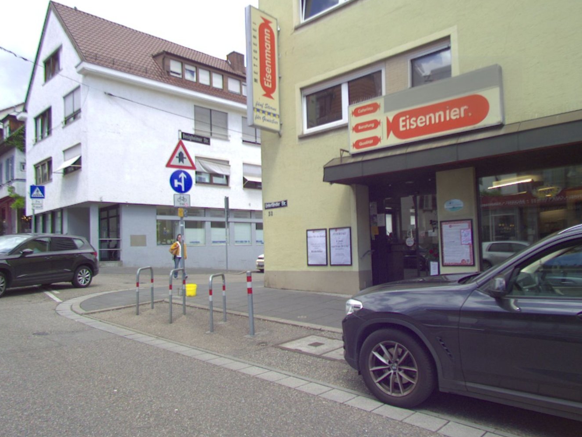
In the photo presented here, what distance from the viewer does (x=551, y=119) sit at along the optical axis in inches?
262

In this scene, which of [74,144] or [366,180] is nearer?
[366,180]

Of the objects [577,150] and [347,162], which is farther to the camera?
[347,162]

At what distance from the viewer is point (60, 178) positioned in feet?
71.6

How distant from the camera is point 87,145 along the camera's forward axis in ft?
64.7

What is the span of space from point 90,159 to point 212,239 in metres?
7.51

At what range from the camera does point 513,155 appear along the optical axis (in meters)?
7.62

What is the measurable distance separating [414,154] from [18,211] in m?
27.9

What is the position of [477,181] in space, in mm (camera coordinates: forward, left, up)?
(8334, -3549, 675)

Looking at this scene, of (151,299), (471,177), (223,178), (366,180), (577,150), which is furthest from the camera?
(223,178)

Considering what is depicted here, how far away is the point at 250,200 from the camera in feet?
85.1

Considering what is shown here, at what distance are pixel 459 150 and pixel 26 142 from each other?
86.0 feet

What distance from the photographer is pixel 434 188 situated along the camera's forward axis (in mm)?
9843

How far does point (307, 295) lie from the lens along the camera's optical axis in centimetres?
1042

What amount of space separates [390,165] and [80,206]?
697 inches

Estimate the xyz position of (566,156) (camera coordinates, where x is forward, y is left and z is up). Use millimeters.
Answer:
(7427, -4660, 1015)

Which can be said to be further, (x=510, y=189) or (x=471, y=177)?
(x=510, y=189)

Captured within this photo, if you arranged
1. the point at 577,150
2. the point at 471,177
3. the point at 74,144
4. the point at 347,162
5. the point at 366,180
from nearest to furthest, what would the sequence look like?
the point at 577,150 < the point at 471,177 < the point at 347,162 < the point at 366,180 < the point at 74,144

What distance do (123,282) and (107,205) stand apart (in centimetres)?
747

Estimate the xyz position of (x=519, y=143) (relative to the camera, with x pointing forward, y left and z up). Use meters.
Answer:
(6.91, -3.59, 1.15)

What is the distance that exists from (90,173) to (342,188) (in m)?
14.0

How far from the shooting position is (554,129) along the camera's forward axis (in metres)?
6.60

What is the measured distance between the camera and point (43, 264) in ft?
38.7
